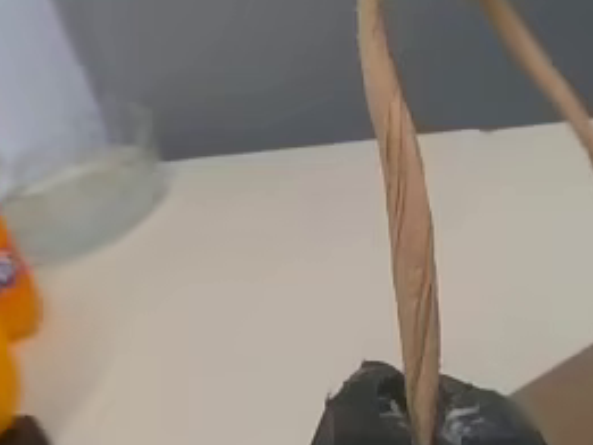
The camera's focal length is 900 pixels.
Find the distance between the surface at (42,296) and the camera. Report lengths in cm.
The surface at (42,296) sits about 61.6 cm away.
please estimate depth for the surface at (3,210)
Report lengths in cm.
It's about 63.6 cm away.
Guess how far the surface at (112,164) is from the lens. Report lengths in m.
That's 0.665 m.
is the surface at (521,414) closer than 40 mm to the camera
no
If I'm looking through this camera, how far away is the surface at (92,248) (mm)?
Its depth is about 658 mm.
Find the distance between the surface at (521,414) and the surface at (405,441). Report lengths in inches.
Straight line: 0.5 in.
